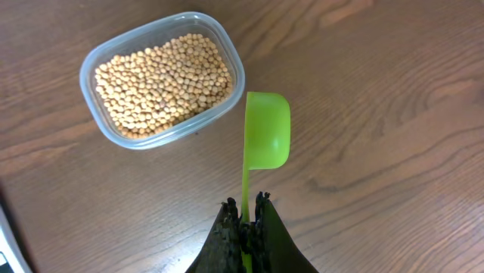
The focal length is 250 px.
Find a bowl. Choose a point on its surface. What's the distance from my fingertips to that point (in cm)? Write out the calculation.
Where the fingertips would meet: at (239, 225), depth ≈ 9.5 cm
Bowl: at (150, 35), depth ≈ 26.4 cm
Forward = object depth - fingertip depth = 26.4 - 9.5 = 16.9 cm
Right of the fingertips ≈ -9.6 cm
Down from the fingertips ≈ -14.3 cm
Distance = sqrt(forward^2 + right^2 + down^2) = sqrt(16.9^2 + (-9.6)^2 + (-14.3)^2) = 24.1 cm
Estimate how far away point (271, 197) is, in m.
0.325
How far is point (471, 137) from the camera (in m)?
0.371
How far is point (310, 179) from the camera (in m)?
0.333
